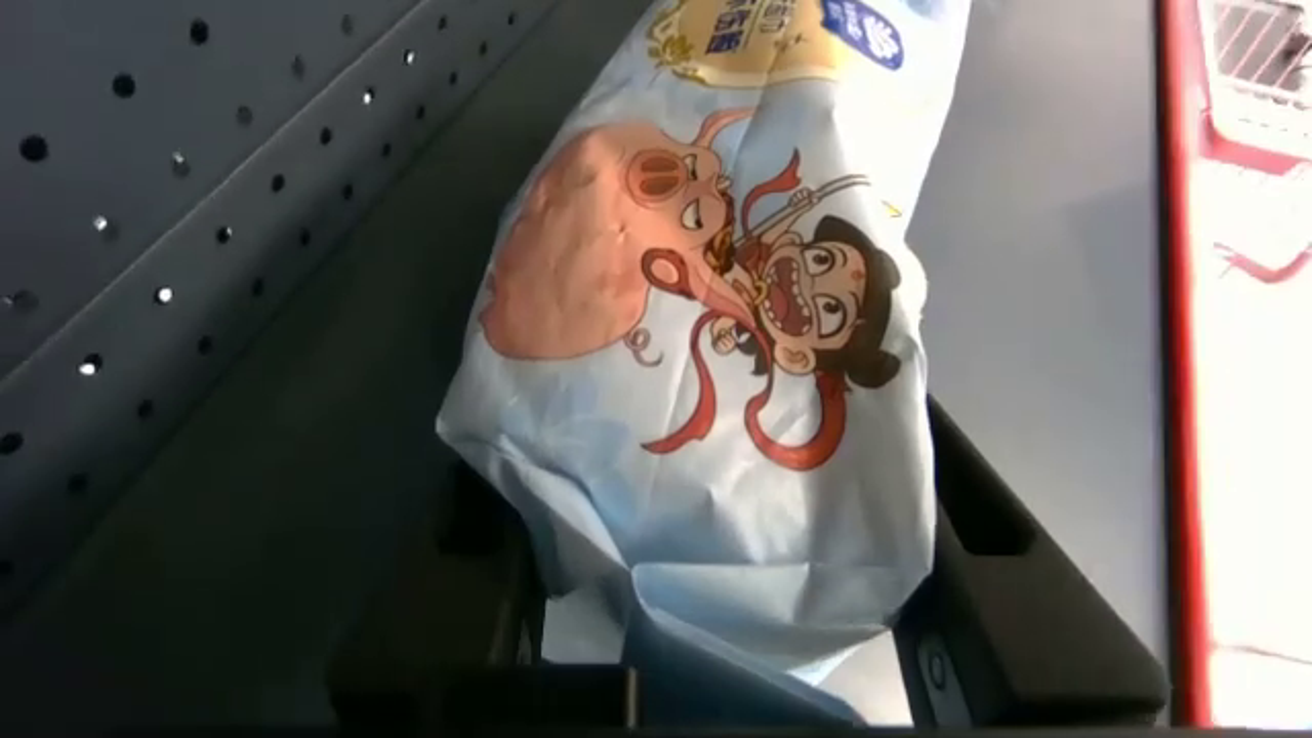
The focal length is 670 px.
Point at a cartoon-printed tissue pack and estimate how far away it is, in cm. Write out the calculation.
Location: (685, 417)
Endpoints: (473, 317), (921, 347)
Apparent span = √((921 − 473)² + (347 − 317)²) = 449 px
Real span ≈ 6.0 cm
Depth = focal length × real span / apparent span = 670 × 6.0 / 449 = 9.0 cm
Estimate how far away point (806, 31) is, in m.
0.115
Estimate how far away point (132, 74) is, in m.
0.166
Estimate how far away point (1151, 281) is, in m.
0.251
